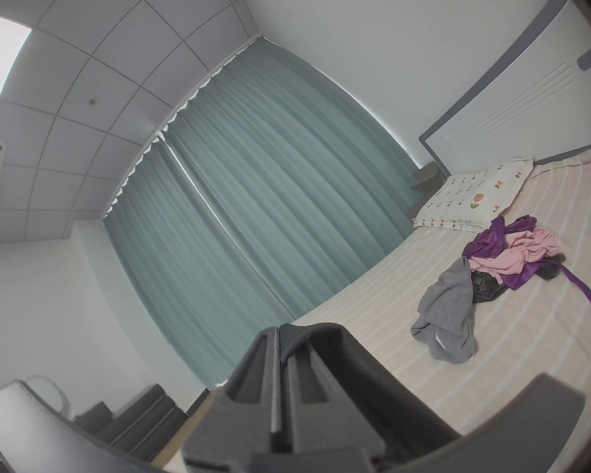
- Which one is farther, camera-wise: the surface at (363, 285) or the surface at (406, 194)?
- The surface at (406, 194).
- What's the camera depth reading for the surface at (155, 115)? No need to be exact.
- 155 centimeters.
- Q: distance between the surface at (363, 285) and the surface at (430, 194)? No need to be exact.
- 97 centimeters.
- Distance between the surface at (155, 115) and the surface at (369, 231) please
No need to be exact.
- 254 centimeters.
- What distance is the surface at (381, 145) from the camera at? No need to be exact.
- 150 centimeters.
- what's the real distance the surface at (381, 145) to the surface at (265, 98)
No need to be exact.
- 118 centimeters.
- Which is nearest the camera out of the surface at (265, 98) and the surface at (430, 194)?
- The surface at (430, 194).
